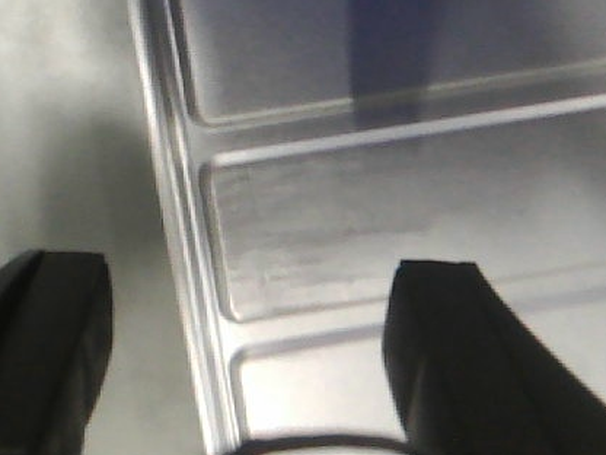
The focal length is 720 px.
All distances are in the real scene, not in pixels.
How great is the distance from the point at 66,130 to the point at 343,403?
0.090 metres

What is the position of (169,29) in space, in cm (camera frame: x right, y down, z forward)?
(-2.7, -4.1, 14.4)

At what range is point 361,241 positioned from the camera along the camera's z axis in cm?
16.7

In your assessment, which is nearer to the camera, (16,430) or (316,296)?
(16,430)

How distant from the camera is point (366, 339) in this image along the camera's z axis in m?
0.174

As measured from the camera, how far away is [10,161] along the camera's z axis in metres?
0.154

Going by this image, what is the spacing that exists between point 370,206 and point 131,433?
0.266 ft

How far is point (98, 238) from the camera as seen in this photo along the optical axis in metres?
0.162

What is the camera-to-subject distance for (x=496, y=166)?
0.546 feet

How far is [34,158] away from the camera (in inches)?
6.06

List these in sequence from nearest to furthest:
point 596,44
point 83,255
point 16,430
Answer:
point 16,430 → point 83,255 → point 596,44

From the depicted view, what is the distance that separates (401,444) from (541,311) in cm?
4.6

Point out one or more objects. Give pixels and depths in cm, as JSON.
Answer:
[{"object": "grey tray", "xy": [255, 31], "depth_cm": 14.7}]

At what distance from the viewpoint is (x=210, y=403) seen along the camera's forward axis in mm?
173

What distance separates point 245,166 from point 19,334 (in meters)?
0.073

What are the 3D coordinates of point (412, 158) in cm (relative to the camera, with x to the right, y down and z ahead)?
(2.5, -1.6, 16.4)

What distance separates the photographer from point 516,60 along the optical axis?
0.518 feet
